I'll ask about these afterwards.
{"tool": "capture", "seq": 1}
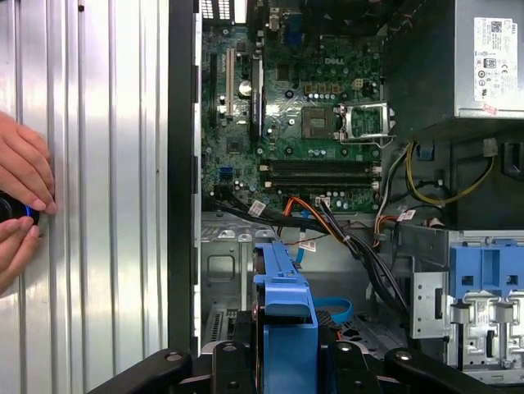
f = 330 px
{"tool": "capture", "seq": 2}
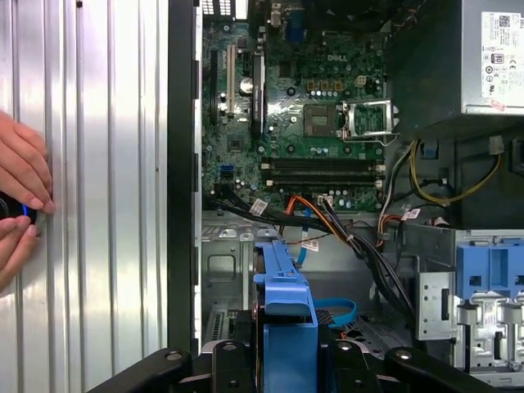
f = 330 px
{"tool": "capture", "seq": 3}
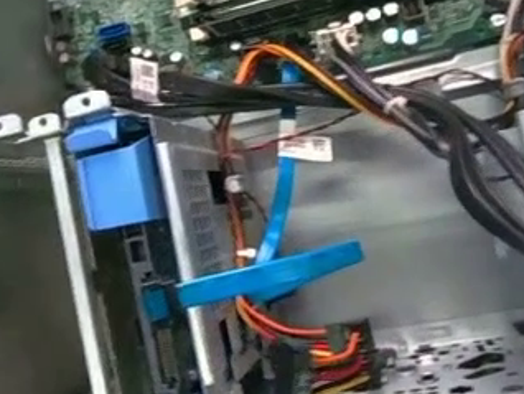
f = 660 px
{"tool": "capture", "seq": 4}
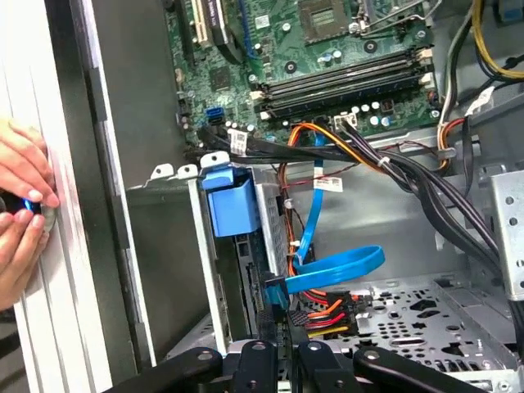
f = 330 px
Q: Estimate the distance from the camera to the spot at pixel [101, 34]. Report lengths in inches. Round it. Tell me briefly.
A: Somewhere near 9 in.
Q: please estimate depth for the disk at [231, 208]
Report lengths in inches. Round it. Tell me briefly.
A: Depth: 7 in.
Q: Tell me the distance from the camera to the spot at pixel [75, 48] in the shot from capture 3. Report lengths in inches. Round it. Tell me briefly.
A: Maybe 15 in.
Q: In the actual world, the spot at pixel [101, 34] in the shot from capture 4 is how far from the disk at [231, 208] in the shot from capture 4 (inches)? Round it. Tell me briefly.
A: ~6 in
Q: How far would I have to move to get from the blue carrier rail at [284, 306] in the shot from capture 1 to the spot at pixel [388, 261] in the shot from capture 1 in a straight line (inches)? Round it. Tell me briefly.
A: About 12 in.
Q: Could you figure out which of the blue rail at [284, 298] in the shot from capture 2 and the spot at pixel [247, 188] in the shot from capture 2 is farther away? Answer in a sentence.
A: The farther one is the spot at pixel [247, 188] in the shot from capture 2.
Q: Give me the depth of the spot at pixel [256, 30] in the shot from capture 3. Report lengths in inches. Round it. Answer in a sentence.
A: The depth is 14 in.
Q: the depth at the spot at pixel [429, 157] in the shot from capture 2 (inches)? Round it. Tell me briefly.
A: 18 in, roughly.
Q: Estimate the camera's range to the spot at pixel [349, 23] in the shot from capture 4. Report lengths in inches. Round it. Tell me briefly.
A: Around 12 in.
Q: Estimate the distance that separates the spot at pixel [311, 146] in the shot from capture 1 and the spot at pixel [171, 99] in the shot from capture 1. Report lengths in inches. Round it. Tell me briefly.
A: Straight line: 9 in.
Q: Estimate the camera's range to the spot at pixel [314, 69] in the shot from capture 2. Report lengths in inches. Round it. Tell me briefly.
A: Maybe 17 in.
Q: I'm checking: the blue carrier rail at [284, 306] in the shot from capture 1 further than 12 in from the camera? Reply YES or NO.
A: NO.
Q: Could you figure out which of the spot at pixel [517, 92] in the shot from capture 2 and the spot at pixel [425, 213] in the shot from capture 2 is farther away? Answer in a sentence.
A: The spot at pixel [425, 213] in the shot from capture 2 is the farther one.
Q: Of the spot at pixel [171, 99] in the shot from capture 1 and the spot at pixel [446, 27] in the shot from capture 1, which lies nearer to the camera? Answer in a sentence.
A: It's the spot at pixel [171, 99] in the shot from capture 1.
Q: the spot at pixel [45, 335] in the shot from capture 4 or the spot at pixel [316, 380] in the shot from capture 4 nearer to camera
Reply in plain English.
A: The spot at pixel [316, 380] in the shot from capture 4, I think.
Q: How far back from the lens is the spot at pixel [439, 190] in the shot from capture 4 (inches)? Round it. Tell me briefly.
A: Around 9 in.
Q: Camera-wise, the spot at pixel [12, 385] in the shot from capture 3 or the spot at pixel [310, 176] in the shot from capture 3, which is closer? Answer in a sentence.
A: Pretty sure it's the spot at pixel [12, 385] in the shot from capture 3.
